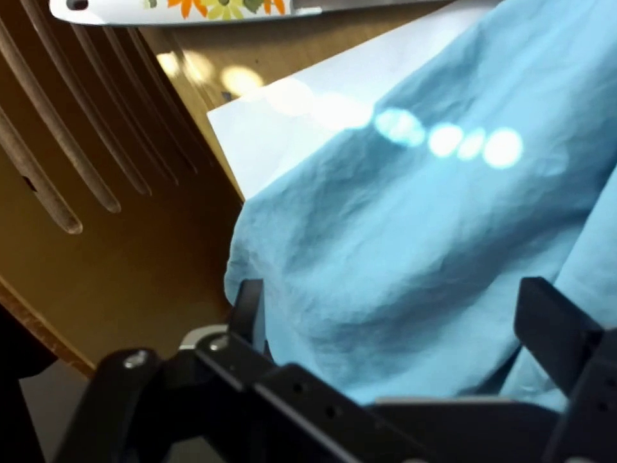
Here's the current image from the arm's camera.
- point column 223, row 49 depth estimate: 229 mm.
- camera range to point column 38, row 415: 387 mm.
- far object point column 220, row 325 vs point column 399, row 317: Point column 220, row 325.
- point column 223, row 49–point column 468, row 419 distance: 199 mm.
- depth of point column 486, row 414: 93 mm.
